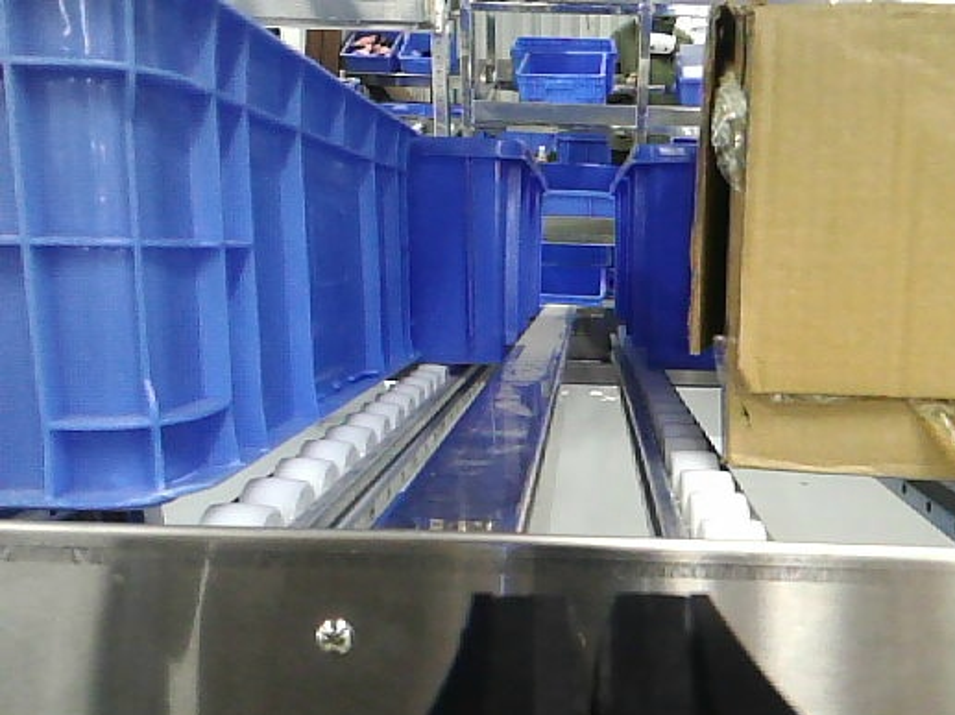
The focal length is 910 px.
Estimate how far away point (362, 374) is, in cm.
53.3
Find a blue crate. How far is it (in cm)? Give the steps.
Pixel: (473, 194)
Endpoints: (476, 137), (476, 361)
Apparent size = 361 - 137 = 224 px
Real size ≈ 17.1 cm
Depth = focal length * real size / apparent size = 910 * 17.1 / 224 = 69.5 cm
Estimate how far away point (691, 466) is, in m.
0.407
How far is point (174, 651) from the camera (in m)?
0.211
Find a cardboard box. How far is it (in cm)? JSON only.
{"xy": [950, 231], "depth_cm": 36.2}
